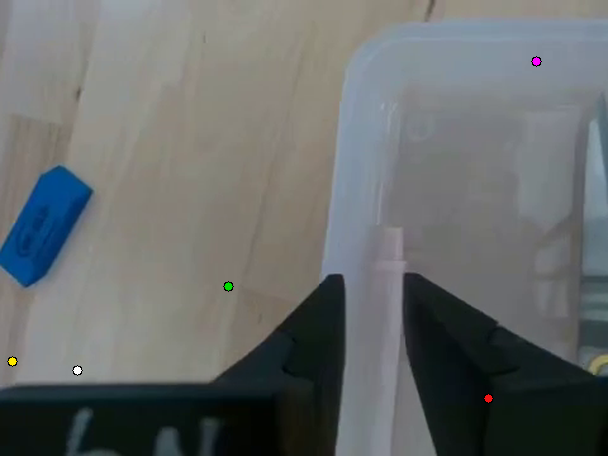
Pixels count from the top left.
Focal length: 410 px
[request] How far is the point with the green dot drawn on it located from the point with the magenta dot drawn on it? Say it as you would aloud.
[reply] one hundred twenty-four millimetres
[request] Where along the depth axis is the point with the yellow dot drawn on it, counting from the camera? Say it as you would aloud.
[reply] one hundred eighty-eight millimetres
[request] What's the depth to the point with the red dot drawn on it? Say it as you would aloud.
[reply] sixty millimetres
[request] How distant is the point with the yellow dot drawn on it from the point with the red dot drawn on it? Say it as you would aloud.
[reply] two hundred four millimetres
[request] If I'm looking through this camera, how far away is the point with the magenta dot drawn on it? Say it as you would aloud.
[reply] one hundred eight millimetres
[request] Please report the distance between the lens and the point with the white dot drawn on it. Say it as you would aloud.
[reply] one hundred seventy-seven millimetres
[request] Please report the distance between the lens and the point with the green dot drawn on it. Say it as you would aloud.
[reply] one hundred fifty-six millimetres
